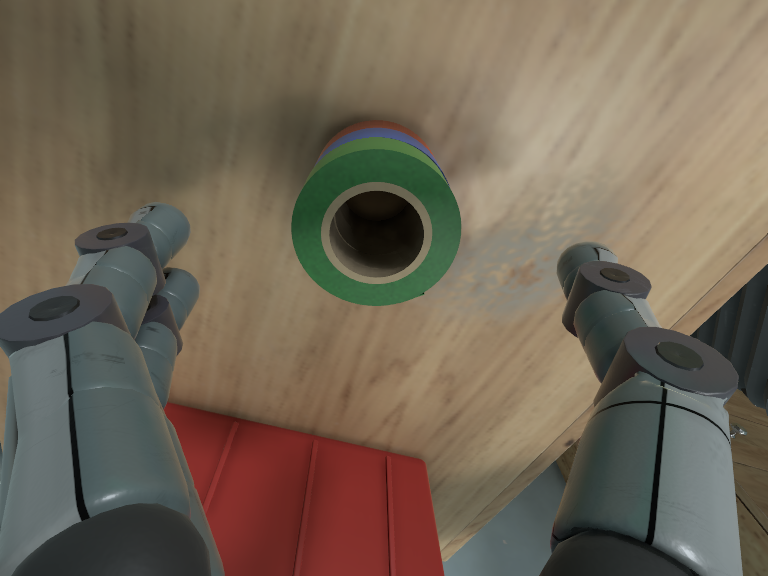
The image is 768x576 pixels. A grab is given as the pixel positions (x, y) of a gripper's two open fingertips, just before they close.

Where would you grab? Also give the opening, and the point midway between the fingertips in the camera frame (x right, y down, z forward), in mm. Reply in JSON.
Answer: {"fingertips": [[280, 209], [472, 203]], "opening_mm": 83, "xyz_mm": [-3, -35, 163]}

